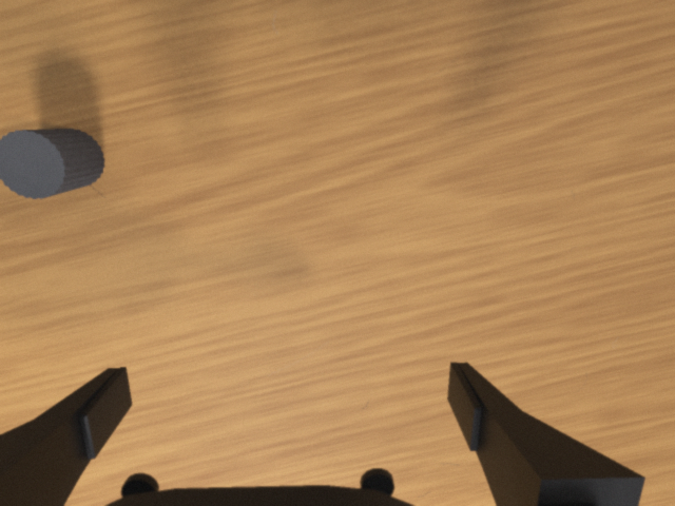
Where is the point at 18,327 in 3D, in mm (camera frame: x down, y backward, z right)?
(32, -185, -138)

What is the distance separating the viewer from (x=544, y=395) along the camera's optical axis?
0.21 metres

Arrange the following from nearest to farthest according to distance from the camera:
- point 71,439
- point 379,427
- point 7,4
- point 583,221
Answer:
1. point 71,439
2. point 7,4
3. point 583,221
4. point 379,427

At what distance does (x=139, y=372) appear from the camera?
0.20m

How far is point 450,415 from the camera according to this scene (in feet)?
0.69

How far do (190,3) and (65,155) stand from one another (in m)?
0.07

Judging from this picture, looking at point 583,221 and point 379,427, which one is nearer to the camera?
point 583,221

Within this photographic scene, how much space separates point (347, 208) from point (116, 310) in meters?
0.11

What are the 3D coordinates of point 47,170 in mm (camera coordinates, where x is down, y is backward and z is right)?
(-27, -140, -95)

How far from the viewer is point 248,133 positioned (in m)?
0.17

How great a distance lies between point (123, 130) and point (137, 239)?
44 millimetres

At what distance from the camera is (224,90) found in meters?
0.16

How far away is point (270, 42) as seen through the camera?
0.16 metres

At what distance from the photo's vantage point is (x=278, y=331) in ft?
0.63

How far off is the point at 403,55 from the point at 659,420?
0.22 meters

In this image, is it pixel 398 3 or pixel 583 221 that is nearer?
pixel 398 3

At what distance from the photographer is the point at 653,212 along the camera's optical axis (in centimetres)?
18.5

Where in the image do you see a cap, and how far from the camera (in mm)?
(49, 161), 139 mm
